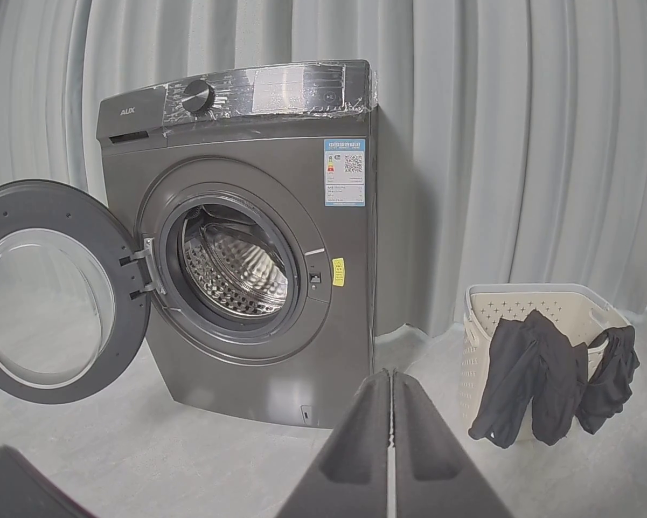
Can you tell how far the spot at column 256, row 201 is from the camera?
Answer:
Depth: 0.503 metres.
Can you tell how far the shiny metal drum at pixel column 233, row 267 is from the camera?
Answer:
Depth: 0.823 metres.
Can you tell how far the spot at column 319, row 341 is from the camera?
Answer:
Depth: 0.584 metres.
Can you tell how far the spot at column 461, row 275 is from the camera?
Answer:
Depth: 0.976 metres.
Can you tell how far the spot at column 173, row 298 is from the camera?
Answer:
Depth: 0.635 metres.
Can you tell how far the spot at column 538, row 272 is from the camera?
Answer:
Depth: 0.831 metres.
